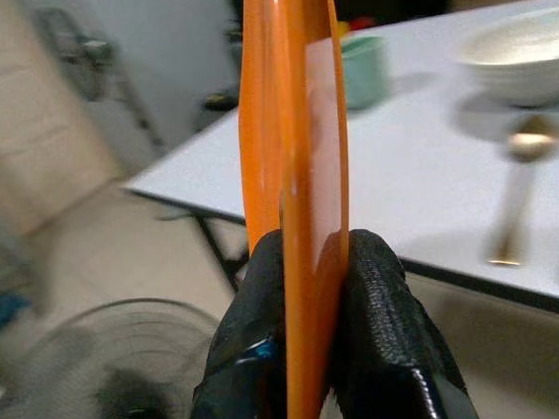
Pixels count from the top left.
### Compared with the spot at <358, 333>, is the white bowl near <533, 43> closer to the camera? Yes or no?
No.

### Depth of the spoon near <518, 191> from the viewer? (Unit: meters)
0.308 m.

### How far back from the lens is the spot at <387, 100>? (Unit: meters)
0.537 m.

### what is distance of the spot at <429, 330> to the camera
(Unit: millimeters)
63 mm.

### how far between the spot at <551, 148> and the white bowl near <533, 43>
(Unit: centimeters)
18.2 cm.

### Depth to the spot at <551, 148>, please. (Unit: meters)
0.328 m.

